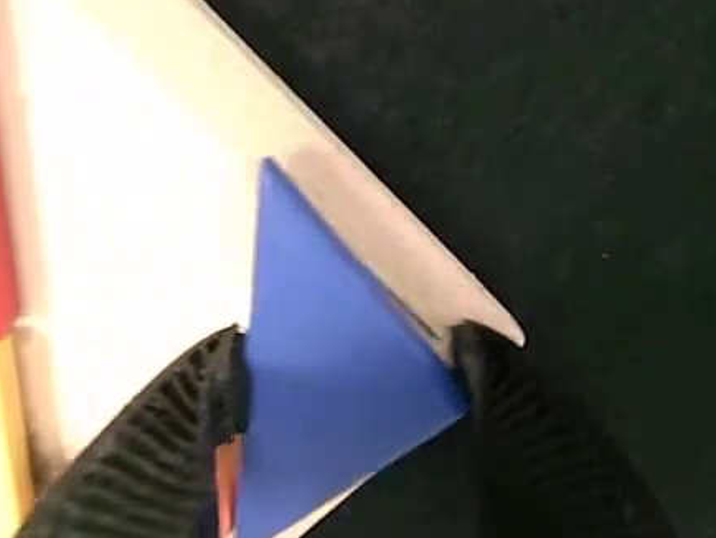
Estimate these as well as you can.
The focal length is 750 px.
Prompt: Along the viewing direction, how far away is the square wooden tray @ [157, 14]?
A. 8.2 in
B. 4.5 in
Response: B

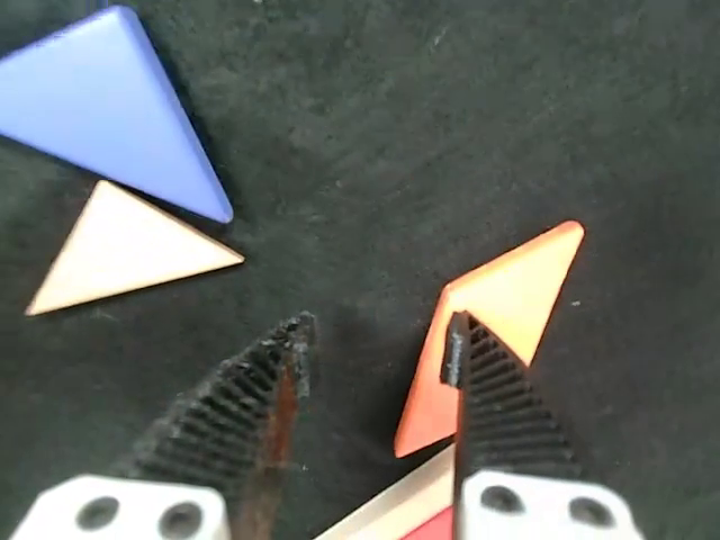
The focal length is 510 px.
Prompt: Along the viewing direction, how far away is the orange triangle @ [507, 298]?
A. 5.1 in
B. 3.0 in
Response: A

